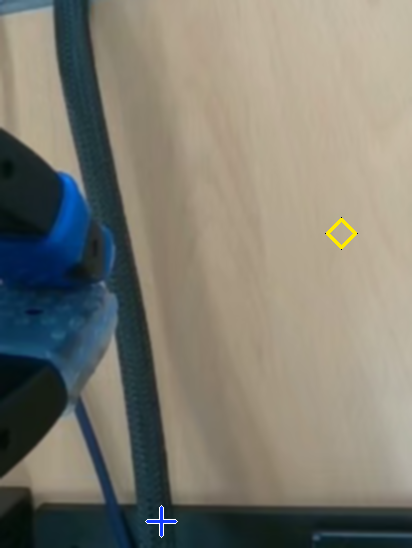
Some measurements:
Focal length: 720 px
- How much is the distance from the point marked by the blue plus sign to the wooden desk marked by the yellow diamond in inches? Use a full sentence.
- Measured point to point, the point marked by the blue plus sign and the wooden desk marked by the yellow diamond are 5.6 inches apart.
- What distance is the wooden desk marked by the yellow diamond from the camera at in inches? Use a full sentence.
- In camera coordinates, the wooden desk marked by the yellow diamond has a depth of 12.5 inches.
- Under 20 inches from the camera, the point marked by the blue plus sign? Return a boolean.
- true
